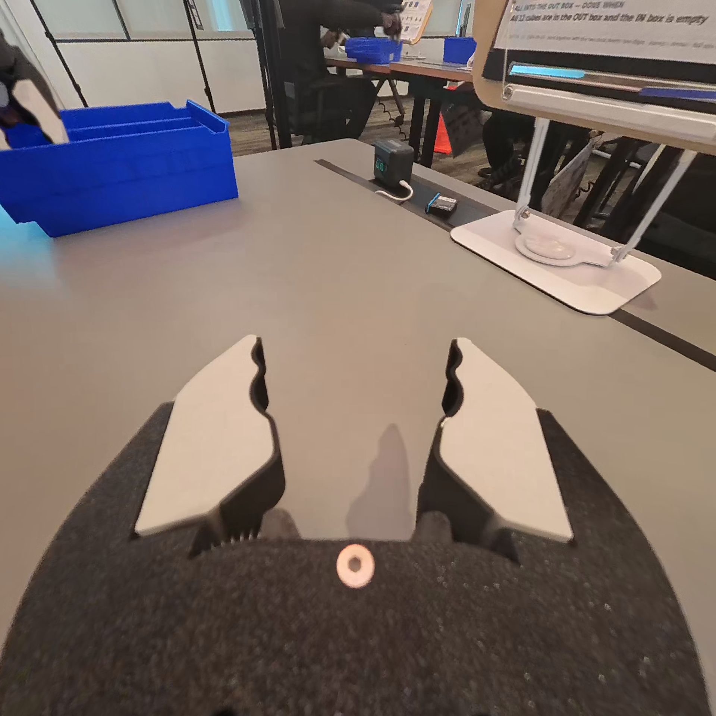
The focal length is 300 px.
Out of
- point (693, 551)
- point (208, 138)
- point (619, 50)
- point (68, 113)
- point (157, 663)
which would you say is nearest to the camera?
point (157, 663)

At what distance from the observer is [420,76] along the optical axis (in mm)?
1745

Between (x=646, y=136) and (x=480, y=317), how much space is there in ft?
0.655

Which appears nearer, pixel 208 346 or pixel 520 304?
pixel 208 346

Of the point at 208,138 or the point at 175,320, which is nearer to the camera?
the point at 175,320

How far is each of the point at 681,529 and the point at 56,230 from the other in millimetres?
700

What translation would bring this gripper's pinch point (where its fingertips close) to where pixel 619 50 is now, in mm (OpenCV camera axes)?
(219, -248, 108)

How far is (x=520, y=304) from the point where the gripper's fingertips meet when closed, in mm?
266

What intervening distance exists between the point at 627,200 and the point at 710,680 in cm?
117.3

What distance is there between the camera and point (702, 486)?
20.3 centimetres

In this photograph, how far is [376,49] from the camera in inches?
76.88

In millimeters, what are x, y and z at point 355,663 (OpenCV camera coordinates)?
(0, 40, 40)

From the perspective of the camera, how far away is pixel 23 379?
252mm

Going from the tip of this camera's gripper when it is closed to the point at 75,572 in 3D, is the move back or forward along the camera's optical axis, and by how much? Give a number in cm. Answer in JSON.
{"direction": "back", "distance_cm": 9.3}

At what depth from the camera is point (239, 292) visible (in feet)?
1.108

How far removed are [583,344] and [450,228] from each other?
10.03 inches

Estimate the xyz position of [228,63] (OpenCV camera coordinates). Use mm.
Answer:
(-1642, -3745, 3817)

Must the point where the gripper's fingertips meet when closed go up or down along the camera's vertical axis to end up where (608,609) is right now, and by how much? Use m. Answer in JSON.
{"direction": "down", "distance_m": 0.049}

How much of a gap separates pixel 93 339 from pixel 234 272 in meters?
0.154

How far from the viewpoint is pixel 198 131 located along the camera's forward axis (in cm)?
41.5

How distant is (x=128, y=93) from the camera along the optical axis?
3457 mm

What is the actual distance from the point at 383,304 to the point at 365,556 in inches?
11.57

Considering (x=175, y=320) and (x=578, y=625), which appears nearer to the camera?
(x=578, y=625)

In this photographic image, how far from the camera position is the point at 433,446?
0.256ft

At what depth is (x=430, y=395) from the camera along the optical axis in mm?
249

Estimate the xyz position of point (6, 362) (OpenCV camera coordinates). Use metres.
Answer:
(-0.309, 0.004, 0.264)

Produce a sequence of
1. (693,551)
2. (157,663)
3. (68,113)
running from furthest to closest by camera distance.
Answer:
1. (68,113)
2. (693,551)
3. (157,663)
